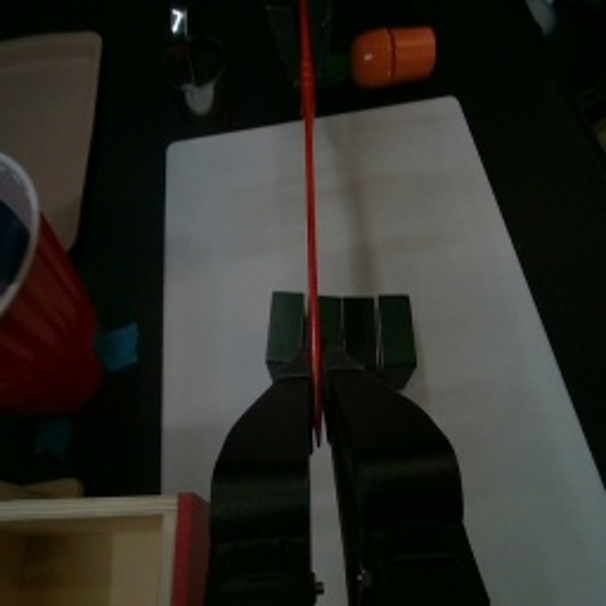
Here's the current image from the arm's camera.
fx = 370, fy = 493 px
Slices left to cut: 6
Q1. Are the camera and the spot at pixel [410, 181] separated by more than 5in? Reply YES or NO.
A1. YES

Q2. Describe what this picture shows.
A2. A black gripper holds a thin red object over a white board with green blocks on it, with a red cup, an open wooden box and an orange toy-like object around it on a dark table.

Q3. Is it the spot at pixel [280, 169] or the spot at pixel [415, 434] that's closer to the camera?
A3. spot at pixel [415, 434]

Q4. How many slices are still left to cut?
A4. 6 slices

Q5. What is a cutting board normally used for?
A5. It provides a surface for chopping and slicing food.

Q6. What's the depth to the spot at pixel [495, 349]? [inches] Just the number.
A6. 9.2

Q7. Give me the range from the camera to the point at [365, 334]. [inches] Just the number.
A7. 8.5

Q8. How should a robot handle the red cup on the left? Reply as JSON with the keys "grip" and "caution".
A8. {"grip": "hold it gently around the sides", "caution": "keep it upright and avoid squeezing it hard"}

